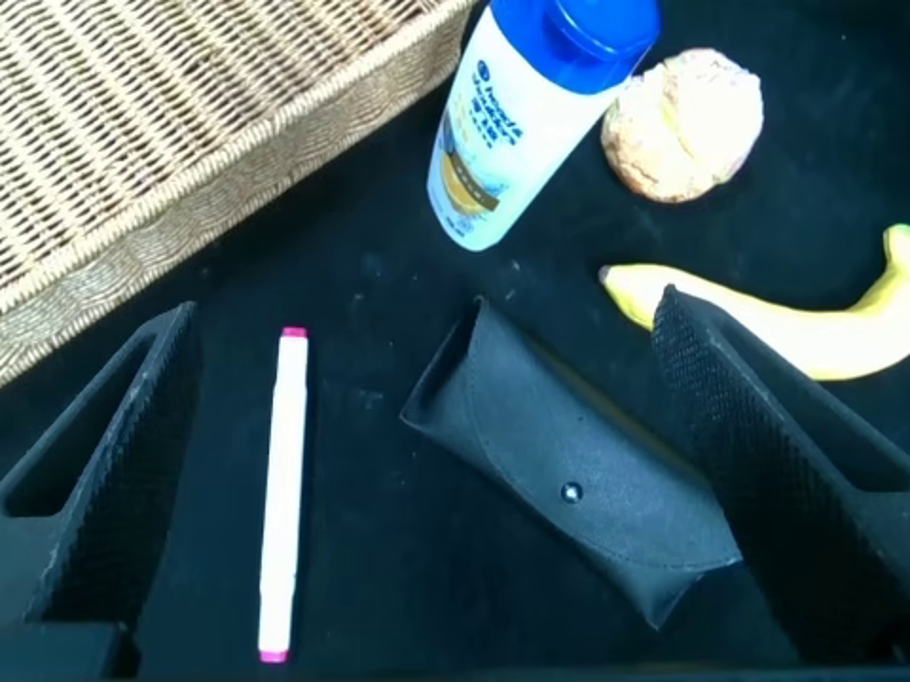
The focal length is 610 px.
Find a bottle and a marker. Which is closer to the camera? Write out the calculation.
Bottle: at (556, 50), depth ≈ 18.0 cm
Marker: at (283, 499), depth ≈ 28.7 cm
Compare the depths: 18.0 < 28.7
Closer to the camera: bottle
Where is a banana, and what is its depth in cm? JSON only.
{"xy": [842, 343], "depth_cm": 30.3}
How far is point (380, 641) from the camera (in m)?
0.285
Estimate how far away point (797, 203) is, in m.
0.352
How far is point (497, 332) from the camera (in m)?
0.282
